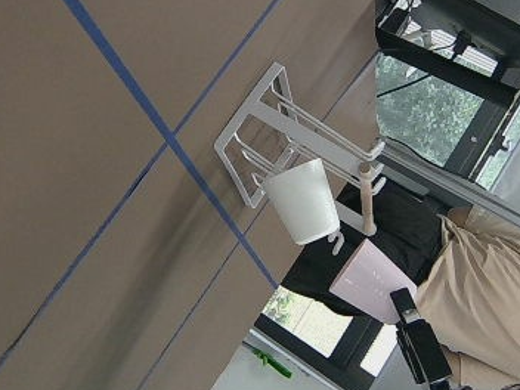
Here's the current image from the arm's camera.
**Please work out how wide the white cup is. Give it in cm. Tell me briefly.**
Probably around 6.4 centimetres.

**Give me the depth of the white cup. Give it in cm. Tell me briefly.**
I'd say 77.0 centimetres.

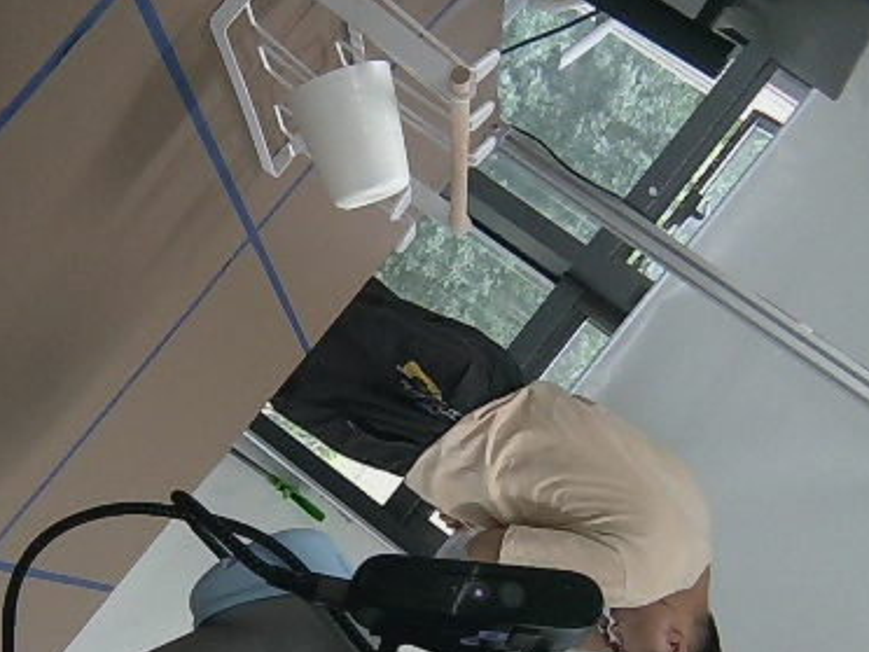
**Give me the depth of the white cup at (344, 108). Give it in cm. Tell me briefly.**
I'd say 72.6 centimetres.

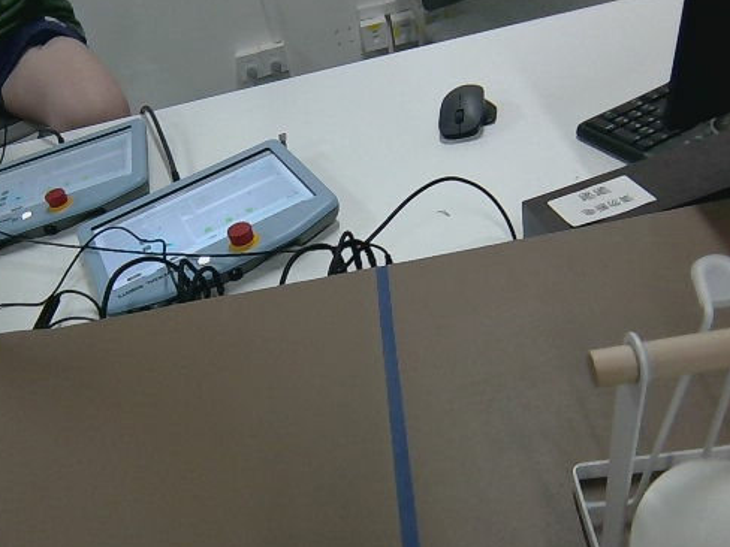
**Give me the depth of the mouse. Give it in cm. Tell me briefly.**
I'd say 89.4 centimetres.

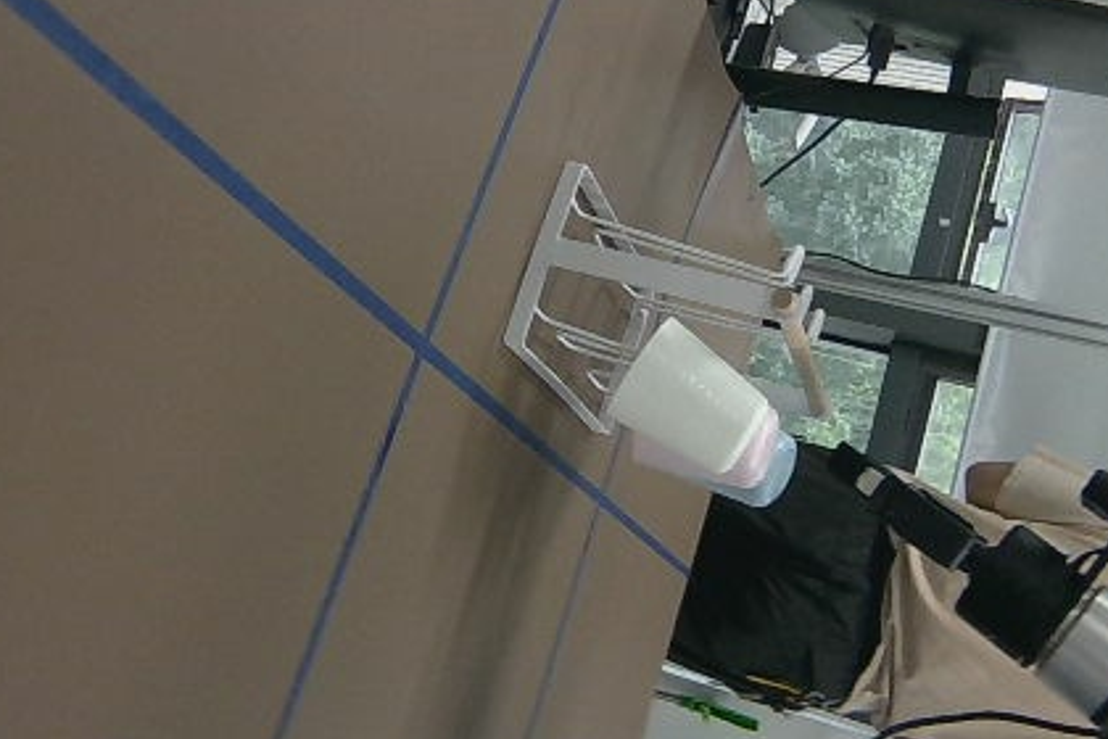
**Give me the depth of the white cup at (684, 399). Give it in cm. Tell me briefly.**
I'd say 74.5 centimetres.

